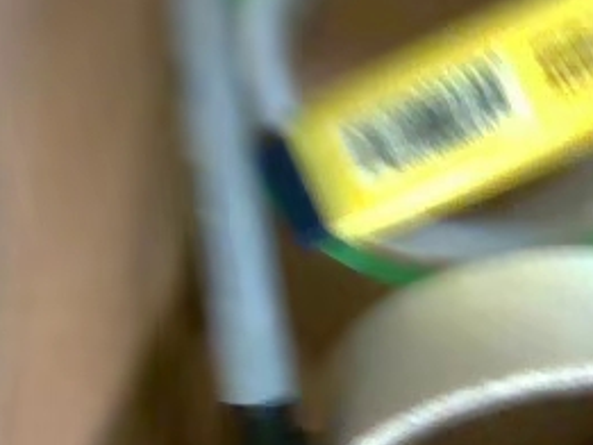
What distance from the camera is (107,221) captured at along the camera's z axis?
14.7 cm

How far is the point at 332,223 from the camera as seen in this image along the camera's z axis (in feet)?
0.427

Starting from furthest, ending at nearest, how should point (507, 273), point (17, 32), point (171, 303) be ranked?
point (171, 303) > point (507, 273) > point (17, 32)

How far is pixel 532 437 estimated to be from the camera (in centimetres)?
18.5

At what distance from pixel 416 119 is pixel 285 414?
6.0 centimetres

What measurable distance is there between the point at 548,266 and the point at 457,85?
0.037 metres

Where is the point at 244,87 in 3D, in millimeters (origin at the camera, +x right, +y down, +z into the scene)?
(-10, -26, 143)

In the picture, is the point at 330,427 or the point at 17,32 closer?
the point at 17,32

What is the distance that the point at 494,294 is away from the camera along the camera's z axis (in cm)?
12.9

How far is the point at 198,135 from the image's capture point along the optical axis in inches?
5.34

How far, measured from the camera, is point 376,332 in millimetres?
137

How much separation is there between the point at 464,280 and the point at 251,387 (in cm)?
4.4

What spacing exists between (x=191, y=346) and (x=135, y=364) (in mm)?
26

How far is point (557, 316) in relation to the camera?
124mm

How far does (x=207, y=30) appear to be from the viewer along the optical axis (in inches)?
5.38

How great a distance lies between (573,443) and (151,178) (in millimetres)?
122

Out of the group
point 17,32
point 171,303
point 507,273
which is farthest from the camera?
point 171,303

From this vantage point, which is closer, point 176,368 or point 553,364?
point 553,364

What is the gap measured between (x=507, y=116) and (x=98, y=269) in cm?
8.4

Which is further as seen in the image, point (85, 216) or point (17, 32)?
point (85, 216)

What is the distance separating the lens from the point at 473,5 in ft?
0.567

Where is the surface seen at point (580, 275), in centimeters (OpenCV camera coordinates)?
(5.0, 0.9, 12.8)

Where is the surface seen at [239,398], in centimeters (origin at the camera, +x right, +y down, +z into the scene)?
(-1.1, 3.3, 13.8)
